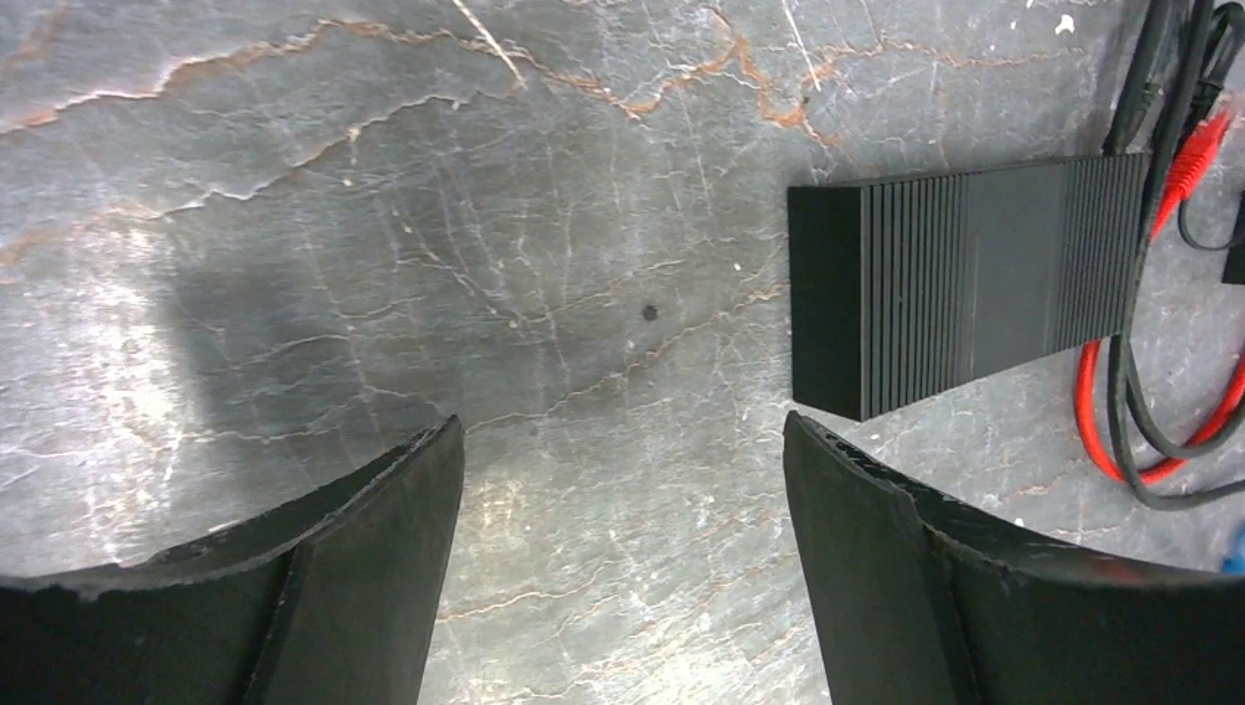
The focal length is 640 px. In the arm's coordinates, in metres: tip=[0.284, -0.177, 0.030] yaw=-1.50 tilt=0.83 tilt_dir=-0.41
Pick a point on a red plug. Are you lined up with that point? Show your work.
Red plug: at (1200, 150)
Going straight down, the gripper lands at: (587, 412)
Gap right in the image ≈ 0.252 m
Gap up in the image ≈ 0.081 m
Image right, in the arm's axes = (cos(yaw), sin(yaw)) = (cos(-1.50), sin(-1.50)) = (0.071, -0.997)
Image up, in the arm's axes = (-sin(yaw), cos(yaw)) = (0.997, 0.071)
Move = gap right * image right + gap up * image up = 0.252 * (0.071, -0.997) + 0.081 * (0.997, 0.071) = (0.099, -0.245) m
New position = tip + move = (0.284, -0.177) + (0.099, -0.245) = (0.383, -0.422) m
Distance to move = sqrt(0.099^2 + (-0.245)^2) = 0.264 m
Lined up (within 0.02 m)? 0.264 >= 0.02, so no
